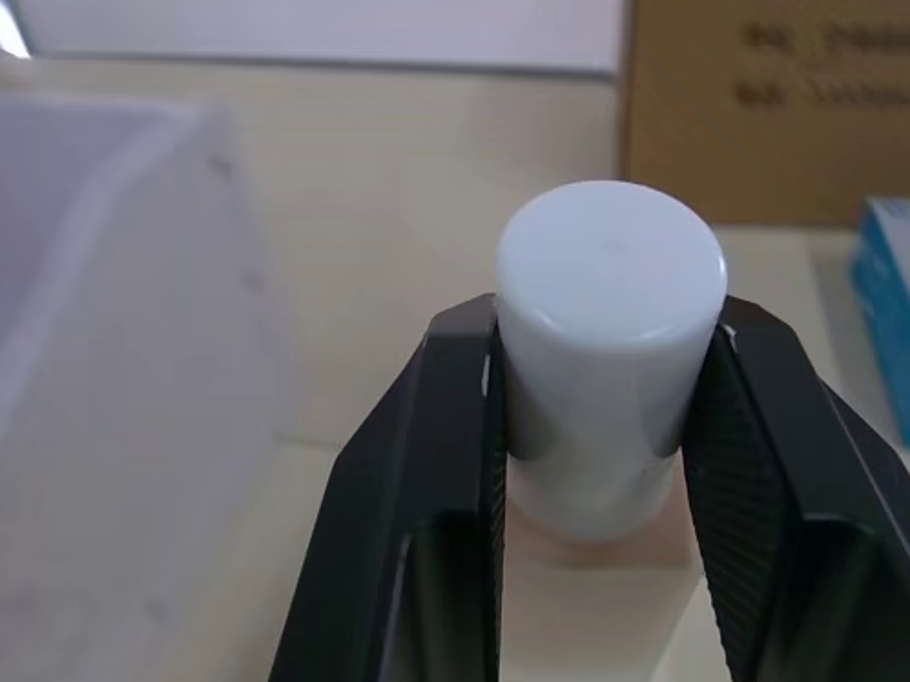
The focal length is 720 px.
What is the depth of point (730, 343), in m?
0.077
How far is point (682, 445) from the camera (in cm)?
8.8
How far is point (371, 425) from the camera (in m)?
0.068
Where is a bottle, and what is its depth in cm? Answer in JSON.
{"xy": [610, 343], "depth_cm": 6.9}
